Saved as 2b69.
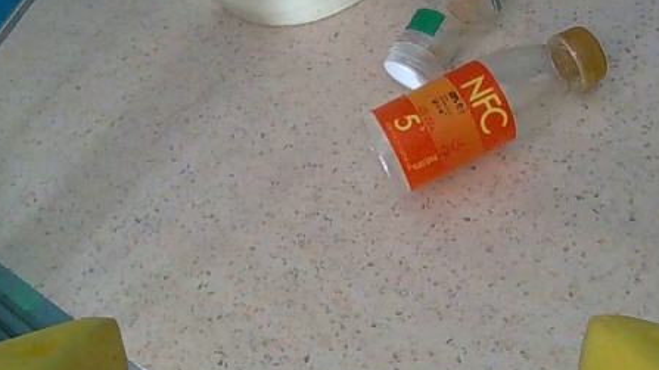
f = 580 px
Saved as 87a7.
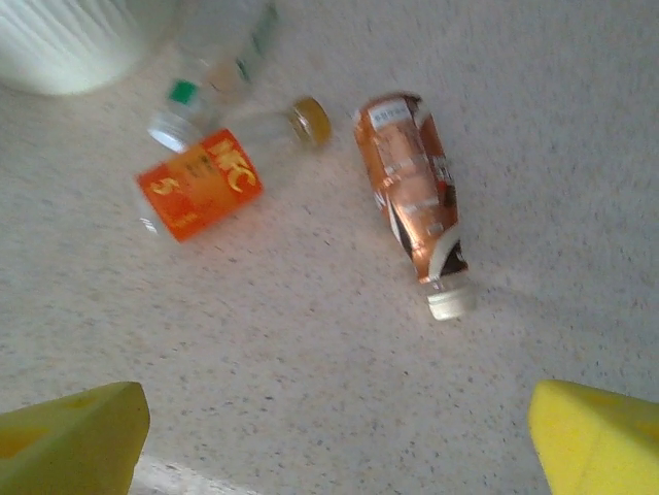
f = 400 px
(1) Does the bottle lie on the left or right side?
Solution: left
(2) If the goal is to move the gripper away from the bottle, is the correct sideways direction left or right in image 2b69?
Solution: left
